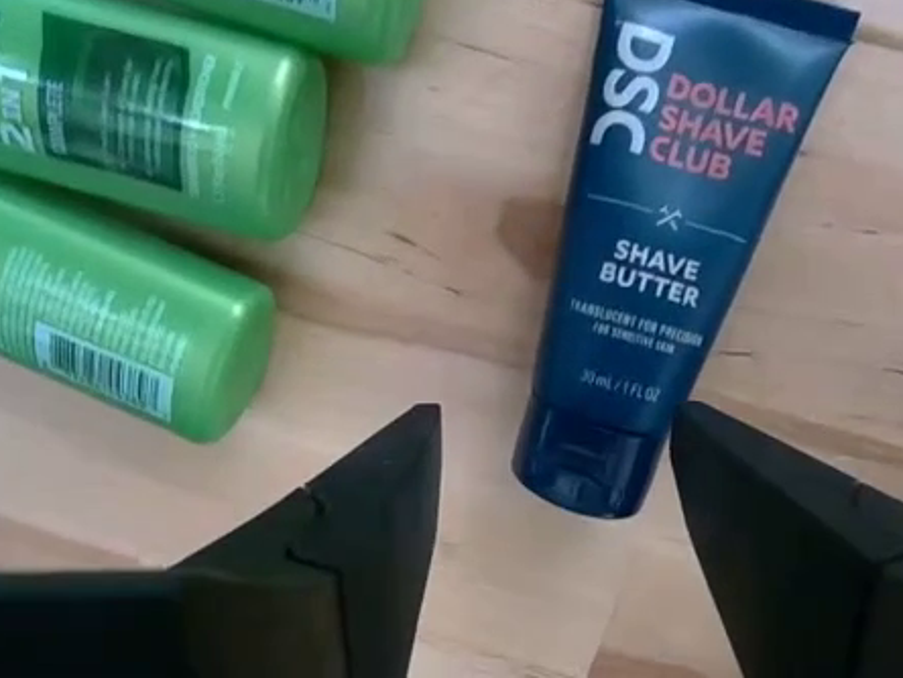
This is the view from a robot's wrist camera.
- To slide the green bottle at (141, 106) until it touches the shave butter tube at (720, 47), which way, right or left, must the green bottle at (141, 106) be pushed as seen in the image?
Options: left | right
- right
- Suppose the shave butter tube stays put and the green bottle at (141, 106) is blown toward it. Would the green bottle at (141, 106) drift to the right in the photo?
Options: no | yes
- yes
